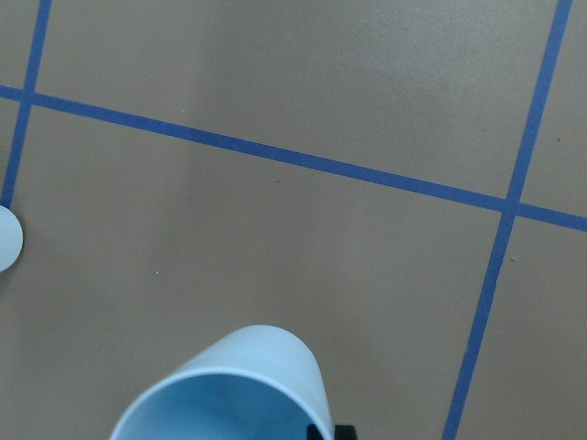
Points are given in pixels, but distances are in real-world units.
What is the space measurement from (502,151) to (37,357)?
0.408 m

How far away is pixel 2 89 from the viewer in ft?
1.140

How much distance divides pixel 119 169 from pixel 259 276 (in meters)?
0.142

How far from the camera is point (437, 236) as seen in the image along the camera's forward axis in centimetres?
32.3

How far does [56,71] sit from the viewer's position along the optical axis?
1.127ft

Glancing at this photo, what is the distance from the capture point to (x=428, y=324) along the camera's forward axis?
12.80 inches

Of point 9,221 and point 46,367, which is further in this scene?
point 46,367

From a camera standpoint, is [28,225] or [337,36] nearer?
[337,36]

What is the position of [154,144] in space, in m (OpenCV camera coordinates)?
(-0.111, -0.059, 0.339)

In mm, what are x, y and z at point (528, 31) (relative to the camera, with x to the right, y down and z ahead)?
(174, -139, 313)

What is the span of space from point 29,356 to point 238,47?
0.307 m

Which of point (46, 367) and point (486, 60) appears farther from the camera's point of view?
point (46, 367)

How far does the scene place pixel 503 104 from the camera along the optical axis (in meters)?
0.316

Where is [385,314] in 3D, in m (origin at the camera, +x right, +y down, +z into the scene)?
(0.071, 0.075, 0.328)

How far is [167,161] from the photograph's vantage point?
1.110 ft

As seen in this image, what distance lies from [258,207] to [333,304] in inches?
3.79

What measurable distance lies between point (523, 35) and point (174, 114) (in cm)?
27.1

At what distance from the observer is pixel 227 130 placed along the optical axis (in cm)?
33.3

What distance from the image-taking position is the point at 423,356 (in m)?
0.326

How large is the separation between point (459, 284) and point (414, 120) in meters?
0.130

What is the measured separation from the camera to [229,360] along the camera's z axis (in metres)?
0.157
